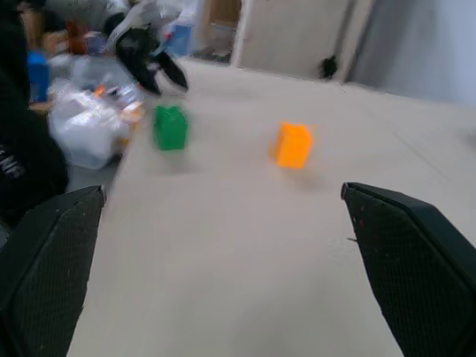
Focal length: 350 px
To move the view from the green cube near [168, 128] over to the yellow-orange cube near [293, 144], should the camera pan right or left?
Right
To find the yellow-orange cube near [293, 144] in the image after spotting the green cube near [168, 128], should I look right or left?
Right
